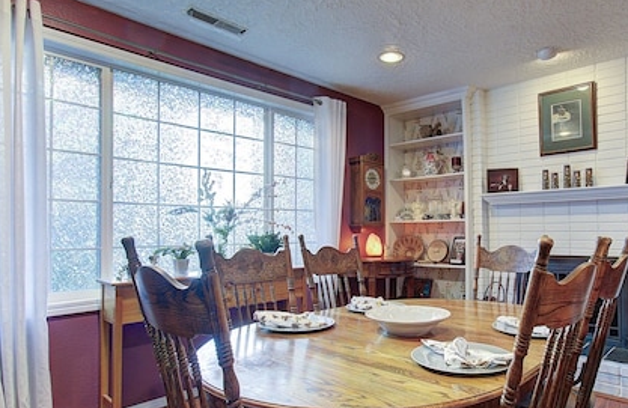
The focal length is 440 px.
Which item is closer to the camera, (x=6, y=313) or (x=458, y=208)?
(x=6, y=313)

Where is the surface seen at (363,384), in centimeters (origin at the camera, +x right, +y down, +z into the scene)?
(14, 49, 114)

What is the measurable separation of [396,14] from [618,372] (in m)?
2.78

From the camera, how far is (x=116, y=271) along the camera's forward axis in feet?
9.63

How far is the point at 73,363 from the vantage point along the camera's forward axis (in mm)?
2659

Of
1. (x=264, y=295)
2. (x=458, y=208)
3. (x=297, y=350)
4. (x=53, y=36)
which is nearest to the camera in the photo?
(x=297, y=350)

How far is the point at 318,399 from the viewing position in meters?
1.05

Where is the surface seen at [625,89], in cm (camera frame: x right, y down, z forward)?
(240, -88, 306)

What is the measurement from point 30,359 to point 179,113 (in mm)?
1750

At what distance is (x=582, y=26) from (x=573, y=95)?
0.84 m

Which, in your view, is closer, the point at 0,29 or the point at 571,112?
the point at 0,29

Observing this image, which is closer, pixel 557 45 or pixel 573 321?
pixel 573 321

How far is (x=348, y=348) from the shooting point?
1484mm

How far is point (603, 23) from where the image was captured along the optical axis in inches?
102

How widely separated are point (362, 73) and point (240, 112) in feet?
3.45

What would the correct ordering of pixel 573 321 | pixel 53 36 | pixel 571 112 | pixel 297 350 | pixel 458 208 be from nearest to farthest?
1. pixel 573 321
2. pixel 297 350
3. pixel 53 36
4. pixel 571 112
5. pixel 458 208

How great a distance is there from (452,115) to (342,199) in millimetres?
1463

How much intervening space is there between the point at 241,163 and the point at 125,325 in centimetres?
143

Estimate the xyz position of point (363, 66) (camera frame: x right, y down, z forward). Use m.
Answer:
(0.42, -1.10, 3.56)

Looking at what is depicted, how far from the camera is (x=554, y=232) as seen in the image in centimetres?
343

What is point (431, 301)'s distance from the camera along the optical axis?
7.36 feet

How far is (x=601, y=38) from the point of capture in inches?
110

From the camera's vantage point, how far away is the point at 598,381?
2.74 meters
